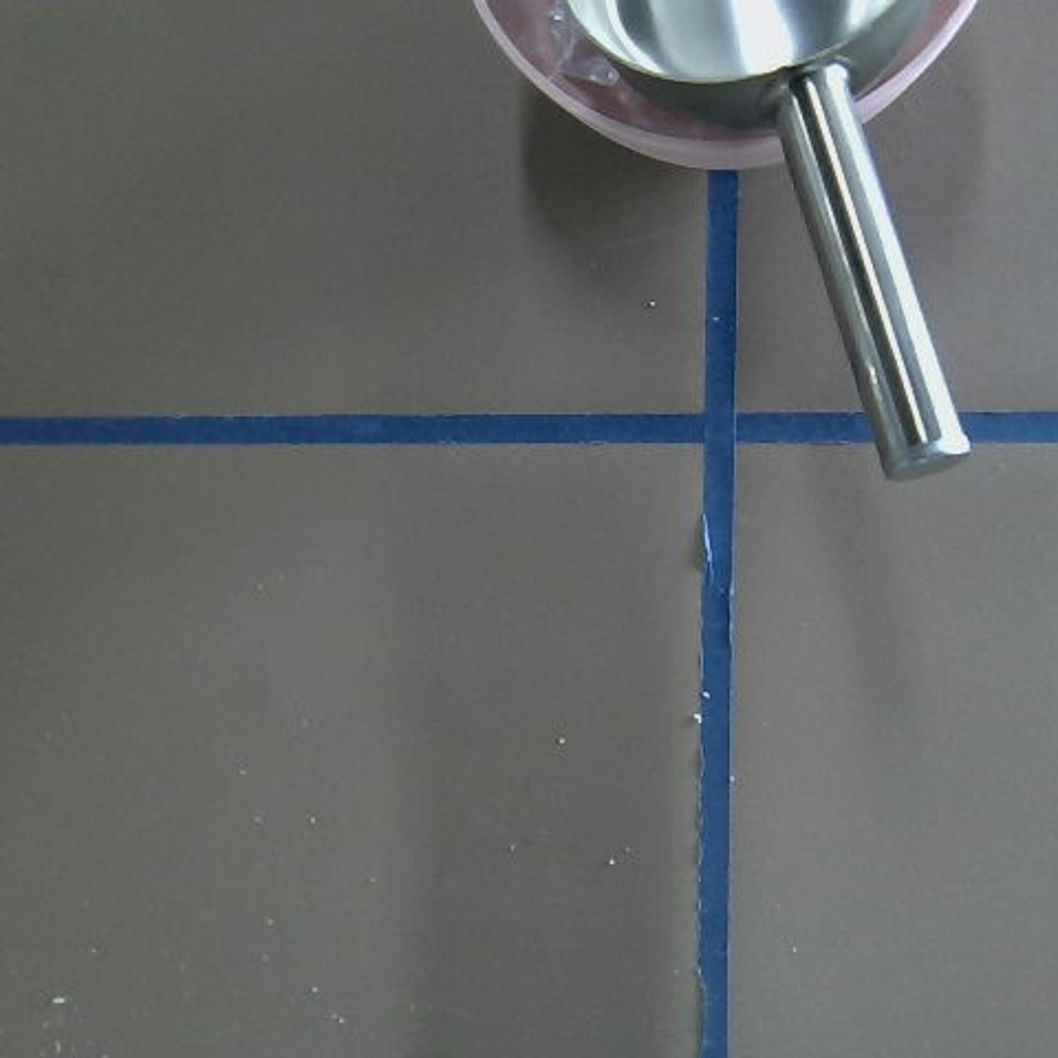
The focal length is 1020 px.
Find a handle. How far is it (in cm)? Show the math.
Position in the image: (902, 386)
Edges: (800, 71), (931, 471)
Span in the image = sqrt((931 - 800)^2 + (471 - 71)^2) = 421 px
Actual span ≈ 9.8 cm
Depth = focal length * actual span / span in the image = 1020 * 9.8 / 421 = 23.7 cm
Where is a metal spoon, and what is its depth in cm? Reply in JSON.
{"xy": [746, 65], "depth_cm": 24.9}
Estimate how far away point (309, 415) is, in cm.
35.1
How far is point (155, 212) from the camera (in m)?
0.36
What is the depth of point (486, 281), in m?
0.34
